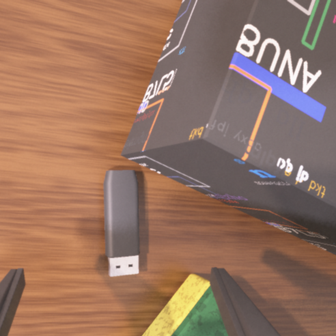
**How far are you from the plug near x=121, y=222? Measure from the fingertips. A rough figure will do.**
4 cm.

